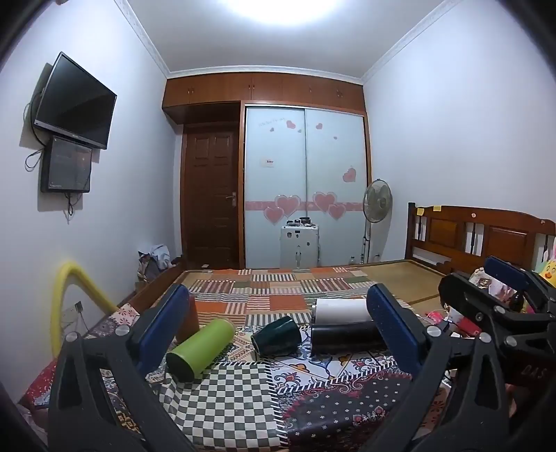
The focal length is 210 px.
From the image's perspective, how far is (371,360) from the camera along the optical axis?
32.6cm

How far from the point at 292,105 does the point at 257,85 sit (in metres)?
0.491

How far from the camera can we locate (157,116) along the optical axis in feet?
6.411

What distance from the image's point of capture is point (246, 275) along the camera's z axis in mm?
1403

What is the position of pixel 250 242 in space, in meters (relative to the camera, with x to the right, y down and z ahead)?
(-0.310, 0.206, 2.335)

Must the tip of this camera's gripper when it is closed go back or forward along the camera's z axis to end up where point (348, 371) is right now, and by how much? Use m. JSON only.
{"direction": "forward", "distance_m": 0.175}

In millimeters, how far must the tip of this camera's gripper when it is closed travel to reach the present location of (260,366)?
313

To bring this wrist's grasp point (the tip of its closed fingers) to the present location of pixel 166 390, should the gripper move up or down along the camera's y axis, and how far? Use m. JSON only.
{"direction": "down", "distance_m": 0.221}

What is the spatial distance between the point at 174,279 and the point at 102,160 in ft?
3.392

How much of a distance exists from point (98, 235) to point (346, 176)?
2.499m

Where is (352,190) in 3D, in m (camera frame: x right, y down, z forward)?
(0.869, -0.394, 2.379)

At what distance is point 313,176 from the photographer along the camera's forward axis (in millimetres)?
2332

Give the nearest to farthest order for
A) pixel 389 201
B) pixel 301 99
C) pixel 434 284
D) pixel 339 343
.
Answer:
1. pixel 339 343
2. pixel 434 284
3. pixel 389 201
4. pixel 301 99

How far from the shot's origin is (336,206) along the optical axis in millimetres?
2377

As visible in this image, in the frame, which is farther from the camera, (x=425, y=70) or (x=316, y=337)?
(x=425, y=70)

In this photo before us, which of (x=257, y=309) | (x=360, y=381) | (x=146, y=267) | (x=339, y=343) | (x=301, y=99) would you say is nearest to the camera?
(x=360, y=381)

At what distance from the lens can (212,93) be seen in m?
2.084

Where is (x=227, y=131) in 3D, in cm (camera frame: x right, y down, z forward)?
(-71.2, -129.5, 274.3)

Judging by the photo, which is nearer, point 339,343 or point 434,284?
point 339,343

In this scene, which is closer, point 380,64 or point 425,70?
point 425,70

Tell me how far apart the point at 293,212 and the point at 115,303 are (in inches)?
77.41

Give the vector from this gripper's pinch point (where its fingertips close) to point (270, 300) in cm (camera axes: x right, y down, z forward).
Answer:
(-4.2, 35.2, 89.9)

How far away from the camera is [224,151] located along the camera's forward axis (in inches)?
108.78

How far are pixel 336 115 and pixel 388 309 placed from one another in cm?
265.1

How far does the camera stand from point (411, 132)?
1.518 metres

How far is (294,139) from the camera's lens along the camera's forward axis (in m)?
2.281

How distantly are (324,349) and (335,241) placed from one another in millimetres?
2128
